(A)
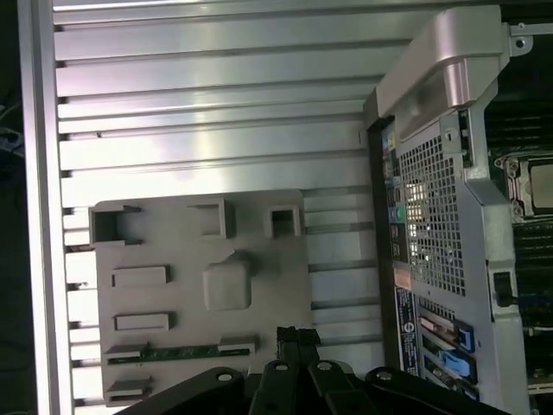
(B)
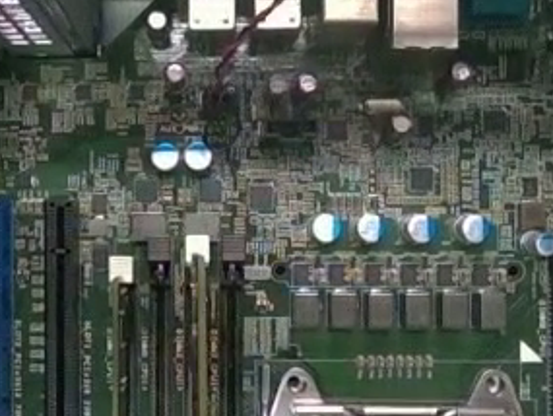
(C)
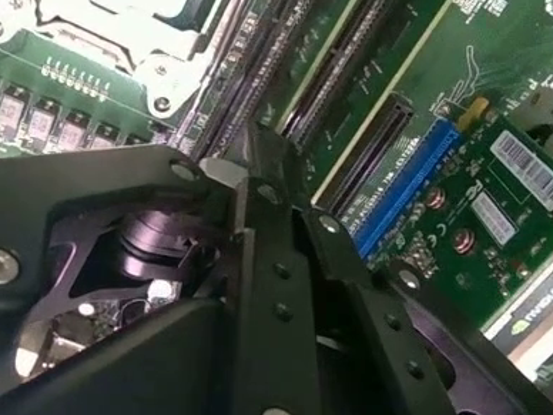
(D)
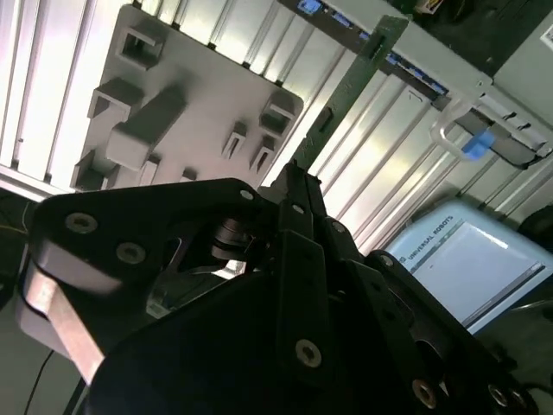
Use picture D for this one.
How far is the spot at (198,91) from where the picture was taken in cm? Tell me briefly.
Estimated at 37.1 cm.
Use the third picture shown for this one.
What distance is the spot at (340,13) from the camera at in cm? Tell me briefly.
16.5 cm from the camera.
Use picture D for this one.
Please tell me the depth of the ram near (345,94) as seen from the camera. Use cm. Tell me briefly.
Estimated at 17.0 cm.
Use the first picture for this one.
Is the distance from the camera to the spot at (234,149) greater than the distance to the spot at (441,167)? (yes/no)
Yes.
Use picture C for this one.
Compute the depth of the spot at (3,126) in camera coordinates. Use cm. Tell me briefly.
18.0 cm, roughly.
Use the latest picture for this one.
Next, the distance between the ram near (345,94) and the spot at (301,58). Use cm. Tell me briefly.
Roughly 21.4 cm.
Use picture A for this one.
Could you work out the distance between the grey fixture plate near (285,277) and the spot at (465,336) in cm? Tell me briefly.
Roughly 17.6 cm.
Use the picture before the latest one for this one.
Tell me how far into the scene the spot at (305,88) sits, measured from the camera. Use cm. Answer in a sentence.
It's 17.8 cm away.
